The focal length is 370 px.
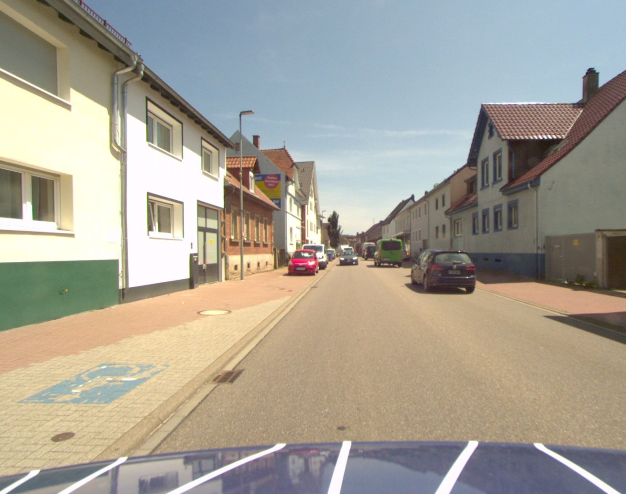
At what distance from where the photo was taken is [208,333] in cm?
763

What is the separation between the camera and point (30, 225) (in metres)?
8.40

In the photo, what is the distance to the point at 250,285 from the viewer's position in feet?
56.8

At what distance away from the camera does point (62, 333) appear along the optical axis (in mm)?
7604

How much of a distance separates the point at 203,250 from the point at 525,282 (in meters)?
13.8

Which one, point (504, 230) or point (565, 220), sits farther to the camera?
point (504, 230)

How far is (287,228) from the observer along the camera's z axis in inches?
1309

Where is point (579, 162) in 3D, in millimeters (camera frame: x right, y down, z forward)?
(11497, -3608, 15107)

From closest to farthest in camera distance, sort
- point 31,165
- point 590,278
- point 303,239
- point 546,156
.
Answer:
point 31,165 → point 590,278 → point 546,156 → point 303,239

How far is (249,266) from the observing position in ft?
72.2

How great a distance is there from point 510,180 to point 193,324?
17044 mm

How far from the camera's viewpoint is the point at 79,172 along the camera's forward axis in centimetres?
892

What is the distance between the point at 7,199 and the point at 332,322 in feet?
23.1

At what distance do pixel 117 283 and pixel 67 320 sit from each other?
5.64ft

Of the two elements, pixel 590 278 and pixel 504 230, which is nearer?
pixel 590 278

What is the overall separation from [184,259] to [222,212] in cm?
434

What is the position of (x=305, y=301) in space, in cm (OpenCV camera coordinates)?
(-17, 182, 1235)

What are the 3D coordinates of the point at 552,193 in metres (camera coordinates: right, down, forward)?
(10.38, -2.30, 15.24)

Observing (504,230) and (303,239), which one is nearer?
(504,230)

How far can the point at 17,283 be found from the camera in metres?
7.37

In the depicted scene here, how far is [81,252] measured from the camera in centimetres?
893

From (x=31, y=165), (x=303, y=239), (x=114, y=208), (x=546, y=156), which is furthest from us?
(x=303, y=239)

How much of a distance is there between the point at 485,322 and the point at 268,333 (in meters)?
4.81
